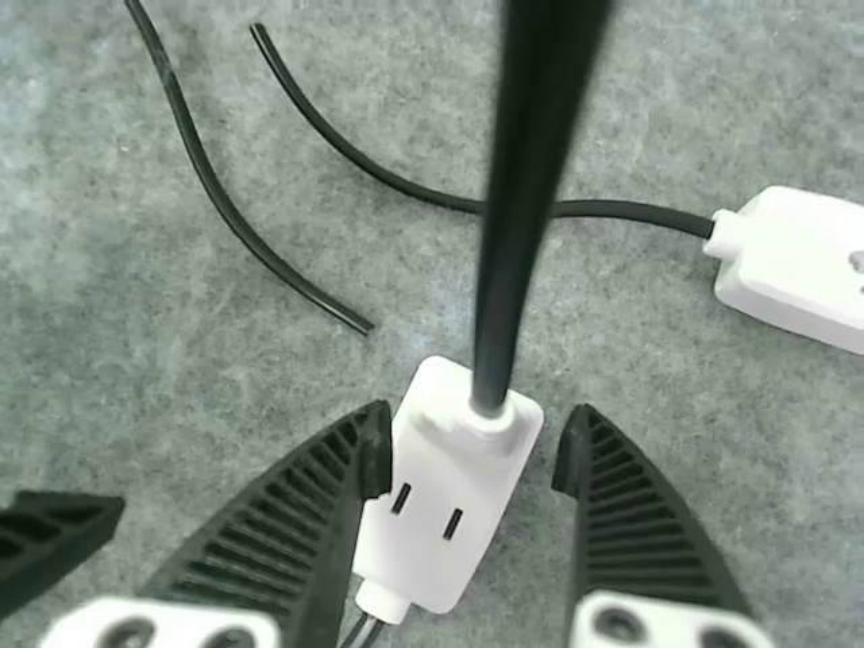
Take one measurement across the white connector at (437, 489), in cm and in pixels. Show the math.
Actual span ≈ 5.2 cm
Edge pixels: (381, 618), (472, 412)
Apparent span = √((472 − 381)² + (618 − 412)²) = 225 px
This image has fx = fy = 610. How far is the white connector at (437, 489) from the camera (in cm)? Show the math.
Depth = focal length × actual span / apparent span = 610 × 5.2 / 225 = 14.1 cm
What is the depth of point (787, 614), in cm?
15.0
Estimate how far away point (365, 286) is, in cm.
15.6
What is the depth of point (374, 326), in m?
0.153
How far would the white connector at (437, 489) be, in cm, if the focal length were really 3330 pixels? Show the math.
Depth = focal length × actual span / apparent span = 3330 × 5.2 / 225 = 77.0 cm
